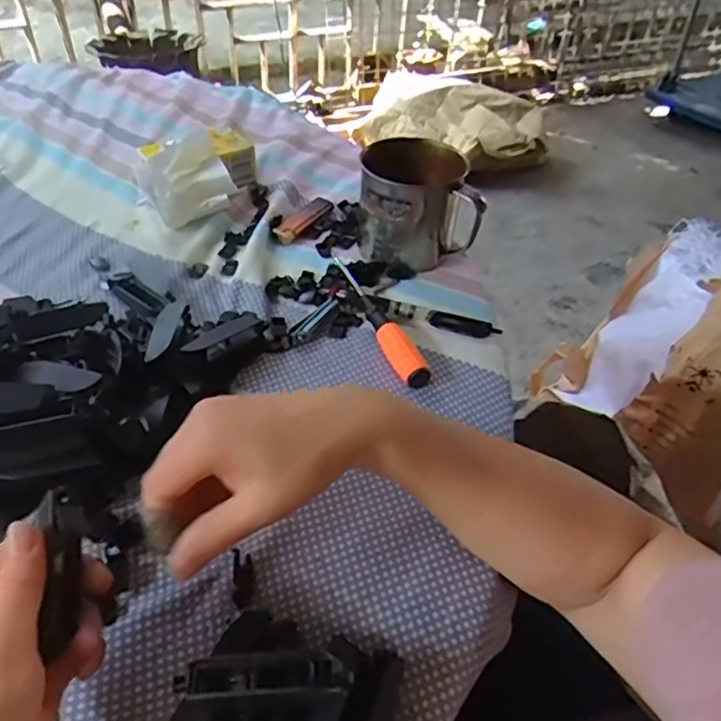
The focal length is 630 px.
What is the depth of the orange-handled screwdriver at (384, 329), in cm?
49.9
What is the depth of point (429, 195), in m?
0.51
